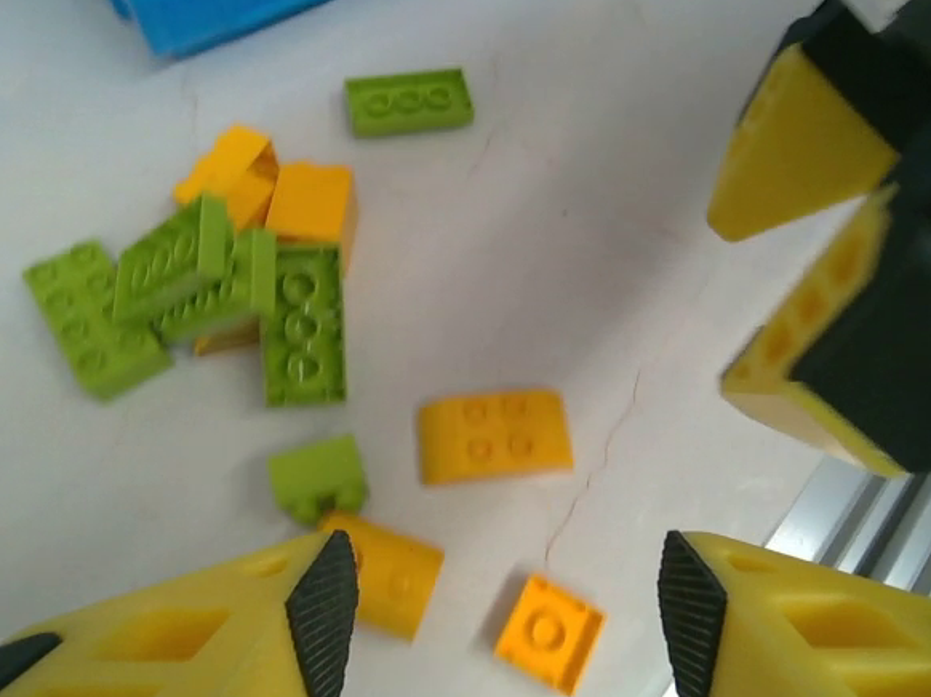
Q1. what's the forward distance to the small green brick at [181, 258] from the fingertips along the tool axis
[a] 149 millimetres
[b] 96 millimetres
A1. a

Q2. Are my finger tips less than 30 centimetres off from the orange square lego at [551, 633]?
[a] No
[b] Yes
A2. b

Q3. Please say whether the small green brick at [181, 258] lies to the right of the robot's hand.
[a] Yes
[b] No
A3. b

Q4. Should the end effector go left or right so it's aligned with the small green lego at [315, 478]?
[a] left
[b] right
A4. a

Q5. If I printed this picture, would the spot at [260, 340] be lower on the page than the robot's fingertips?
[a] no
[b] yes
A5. a

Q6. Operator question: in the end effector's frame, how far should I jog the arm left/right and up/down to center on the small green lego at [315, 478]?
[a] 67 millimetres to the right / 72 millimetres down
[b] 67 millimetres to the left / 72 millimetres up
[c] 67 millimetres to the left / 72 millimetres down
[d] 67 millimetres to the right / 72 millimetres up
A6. c

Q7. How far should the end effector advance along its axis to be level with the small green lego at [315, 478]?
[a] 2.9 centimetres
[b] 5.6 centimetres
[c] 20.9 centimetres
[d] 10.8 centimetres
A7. d

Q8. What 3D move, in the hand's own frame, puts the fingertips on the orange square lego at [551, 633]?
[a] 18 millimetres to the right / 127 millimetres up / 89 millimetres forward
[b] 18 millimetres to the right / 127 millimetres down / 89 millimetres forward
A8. b

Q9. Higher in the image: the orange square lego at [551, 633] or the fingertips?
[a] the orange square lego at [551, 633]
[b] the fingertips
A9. b

